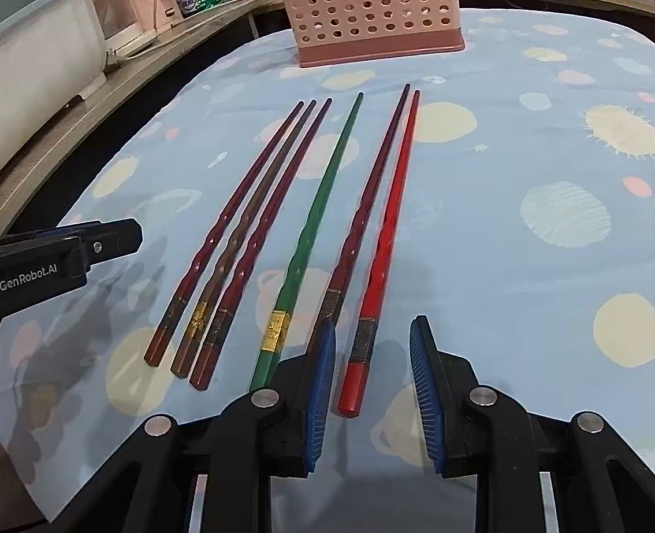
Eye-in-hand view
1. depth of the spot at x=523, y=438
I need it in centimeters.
5.9 centimeters
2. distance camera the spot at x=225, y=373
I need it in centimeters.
15.2 centimeters
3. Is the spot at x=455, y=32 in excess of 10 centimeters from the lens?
yes
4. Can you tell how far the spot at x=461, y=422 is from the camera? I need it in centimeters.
7.0 centimeters
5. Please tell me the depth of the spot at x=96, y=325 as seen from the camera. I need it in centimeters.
19.6 centimeters
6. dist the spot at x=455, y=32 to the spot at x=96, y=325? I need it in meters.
0.402 meters
